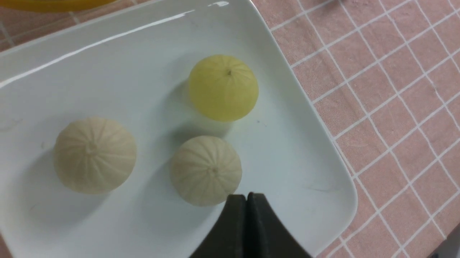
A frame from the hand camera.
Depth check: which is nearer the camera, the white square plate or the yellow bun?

That's the yellow bun.

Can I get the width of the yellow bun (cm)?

Close to 5.4 cm.

